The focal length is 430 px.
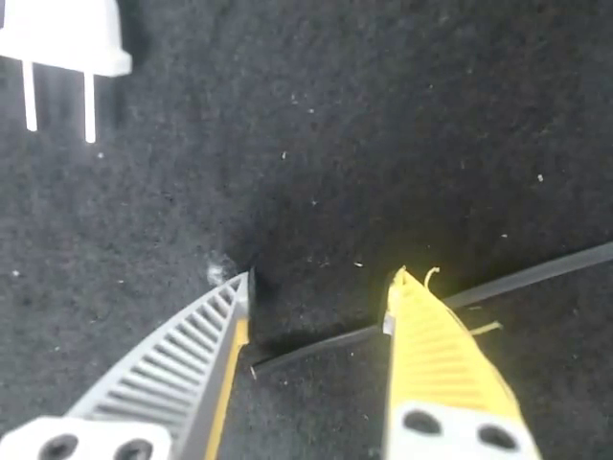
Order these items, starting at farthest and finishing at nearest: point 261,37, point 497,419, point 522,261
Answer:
point 522,261 → point 261,37 → point 497,419

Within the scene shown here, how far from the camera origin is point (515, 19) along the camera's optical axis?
9.9cm

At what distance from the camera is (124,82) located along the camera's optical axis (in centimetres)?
10.1

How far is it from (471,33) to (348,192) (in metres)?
0.046

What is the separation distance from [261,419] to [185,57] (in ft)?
0.353

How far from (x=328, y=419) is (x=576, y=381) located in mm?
79

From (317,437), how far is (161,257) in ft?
0.255

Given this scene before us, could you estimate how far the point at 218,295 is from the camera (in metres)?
0.104

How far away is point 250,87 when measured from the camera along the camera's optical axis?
0.336 ft

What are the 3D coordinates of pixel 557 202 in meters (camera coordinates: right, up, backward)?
(0.069, 0.005, -0.115)

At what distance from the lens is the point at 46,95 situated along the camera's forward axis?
0.333ft

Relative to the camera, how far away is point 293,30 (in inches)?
3.87

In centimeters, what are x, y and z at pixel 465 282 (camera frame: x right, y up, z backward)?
(4.8, -1.7, -12.3)

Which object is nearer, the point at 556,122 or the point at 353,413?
the point at 556,122

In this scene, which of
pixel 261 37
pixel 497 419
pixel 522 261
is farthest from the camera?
pixel 522 261

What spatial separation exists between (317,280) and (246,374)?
38 millimetres

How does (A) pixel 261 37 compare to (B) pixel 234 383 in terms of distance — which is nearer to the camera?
(A) pixel 261 37

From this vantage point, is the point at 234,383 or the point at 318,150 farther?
the point at 234,383

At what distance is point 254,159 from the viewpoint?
4.27 inches

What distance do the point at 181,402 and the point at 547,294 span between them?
105mm

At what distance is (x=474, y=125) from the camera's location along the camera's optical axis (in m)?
0.108

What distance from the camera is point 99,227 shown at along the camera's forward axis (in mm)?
114

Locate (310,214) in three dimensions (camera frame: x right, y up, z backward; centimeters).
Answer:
(0.4, 0.2, -11.4)
